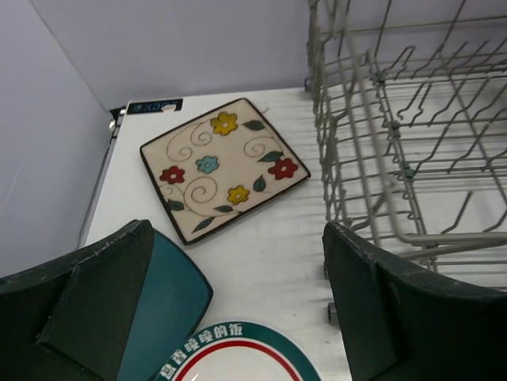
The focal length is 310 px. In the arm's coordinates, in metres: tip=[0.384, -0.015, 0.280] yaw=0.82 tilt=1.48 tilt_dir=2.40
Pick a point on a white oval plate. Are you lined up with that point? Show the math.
White oval plate: pixel (245, 351)
Going straight down, the gripper lands at: (264, 328)
Offset right in the image: about -0.022 m
Offset up in the image: about -0.022 m
Image right, in the arm's axes = (cos(yaw), sin(yaw)) = (cos(0.82), sin(0.82)) = (0.682, 0.731)
Image up, in the arm's axes = (-sin(yaw), cos(yaw)) = (-0.731, 0.682)
Move = offset right * image right + offset up * image up = -0.022 * (0.682, 0.731) + (-0.022) * (-0.731, 0.682) = (0.001, -0.031) m
New position = tip + move = (0.384, -0.015) + (0.001, -0.031) = (0.385, -0.046) m
Distance to move = sqrt(0.001^2 + (-0.031)^2) = 0.031 m
Lined up (within 0.02 m)? 0.031 >= 0.02, so no
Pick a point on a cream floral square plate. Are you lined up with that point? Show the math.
Cream floral square plate: pixel (223, 164)
Going straight down, the gripper lands at: (264, 328)
Offset right in the image: about -0.060 m
Offset up in the image: about 0.248 m
Image right, in the arm's axes = (cos(yaw), sin(yaw)) = (cos(0.82), sin(0.82)) = (0.682, 0.731)
Image up, in the arm's axes = (-sin(yaw), cos(yaw)) = (-0.731, 0.682)
Move = offset right * image right + offset up * image up = -0.060 * (0.682, 0.731) + 0.248 * (-0.731, 0.682) = (-0.222, 0.125) m
New position = tip + move = (0.384, -0.015) + (-0.222, 0.125) = (0.162, 0.110) m
Distance to move = sqrt((-0.222)^2 + 0.125^2) = 0.255 m
Lined up (within 0.02 m)? 0.255 >= 0.02, so no
